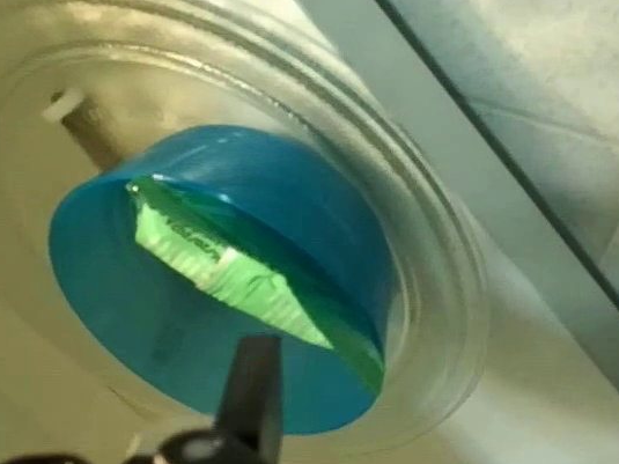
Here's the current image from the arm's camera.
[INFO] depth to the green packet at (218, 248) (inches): 10
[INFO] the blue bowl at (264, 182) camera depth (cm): 25
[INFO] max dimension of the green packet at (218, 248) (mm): 83
